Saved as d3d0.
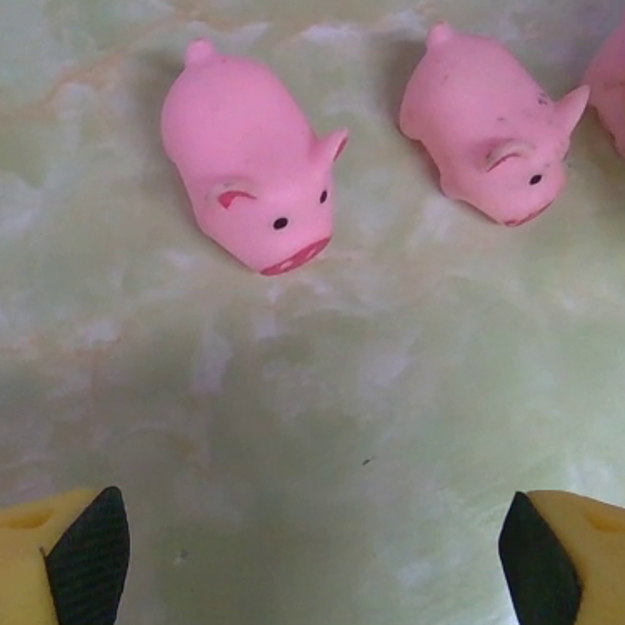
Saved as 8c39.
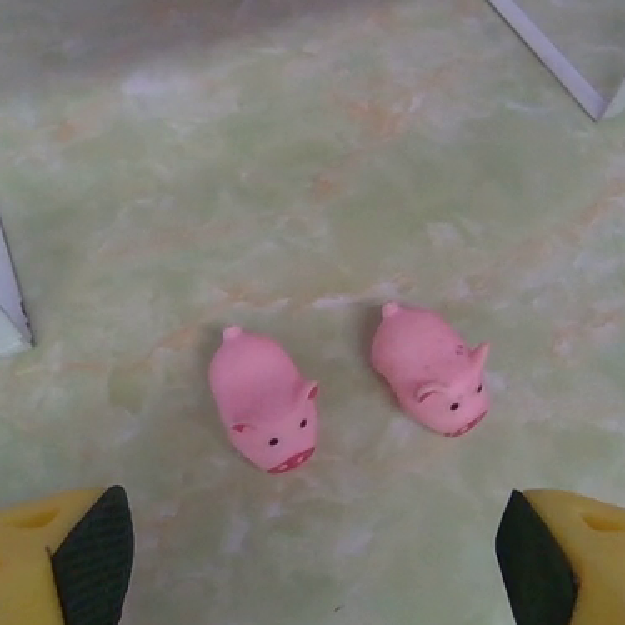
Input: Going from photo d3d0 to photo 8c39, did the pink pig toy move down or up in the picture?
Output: down
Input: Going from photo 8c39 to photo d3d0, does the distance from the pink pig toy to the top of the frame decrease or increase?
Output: decrease
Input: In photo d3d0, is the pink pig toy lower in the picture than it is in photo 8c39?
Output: no
